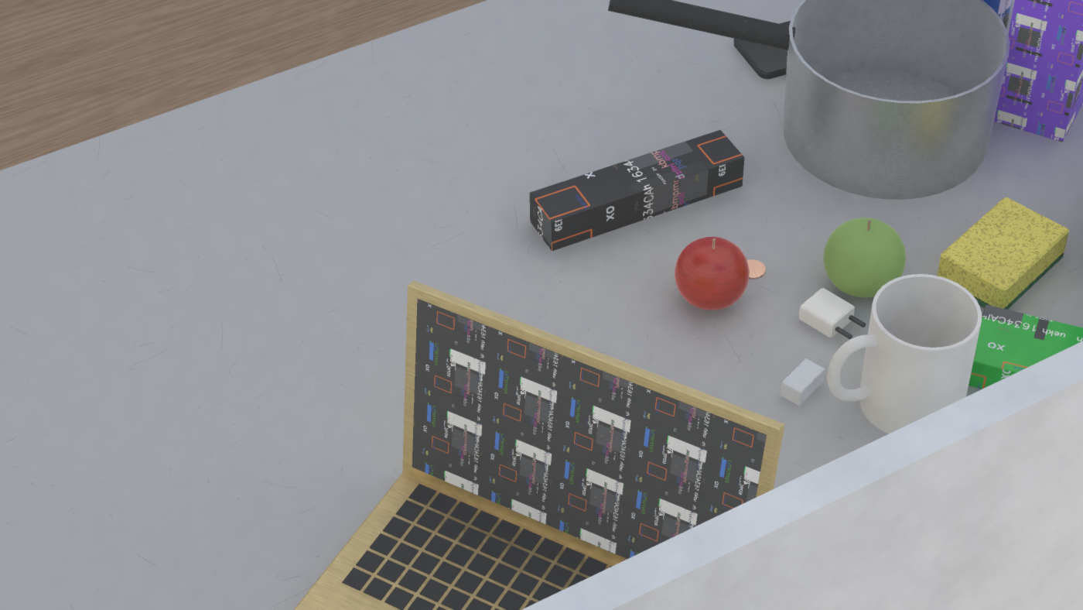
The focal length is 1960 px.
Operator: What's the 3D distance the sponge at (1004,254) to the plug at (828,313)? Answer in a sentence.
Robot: The distance from the sponge at (1004,254) to the plug at (828,313) is 0.17 meters.
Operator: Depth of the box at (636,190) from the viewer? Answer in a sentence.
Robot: The box at (636,190) lies at roughly 1.76 meters from the camera.
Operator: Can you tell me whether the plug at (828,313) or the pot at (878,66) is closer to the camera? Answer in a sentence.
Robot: Between the pot at (878,66) and the plug at (828,313), the nearer to the camera turns out to be the plug.
